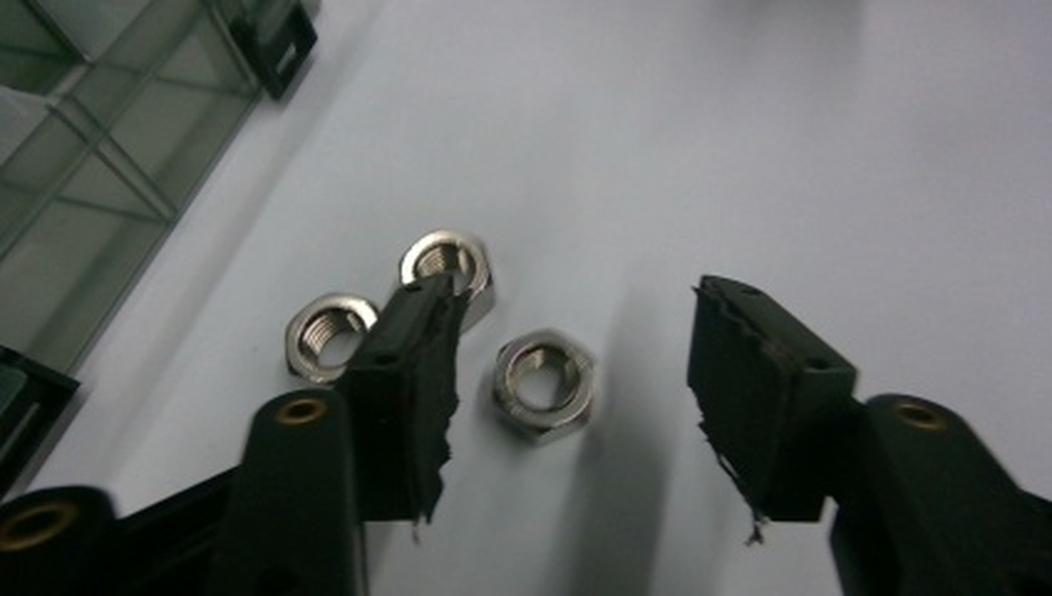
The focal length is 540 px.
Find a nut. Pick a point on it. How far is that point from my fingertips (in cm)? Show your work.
Where the fingertips would meet: at (571, 334), depth ≈ 11.4 cm
Nut: at (542, 351), depth ≈ 11.7 cm
Forward = object depth - fingertip depth = 11.7 - 11.4 = 0.3 cm
Right of the fingertips ≈ -0.6 cm
Down from the fingertips ≈ 0.4 cm
Straight-line distance = √(forward² + right² + down²) = √(0.3² + (-0.6)² + 0.4²) = 0.8 cm
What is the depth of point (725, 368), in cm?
8.6
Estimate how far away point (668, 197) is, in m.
0.148
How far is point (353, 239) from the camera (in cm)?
14.2
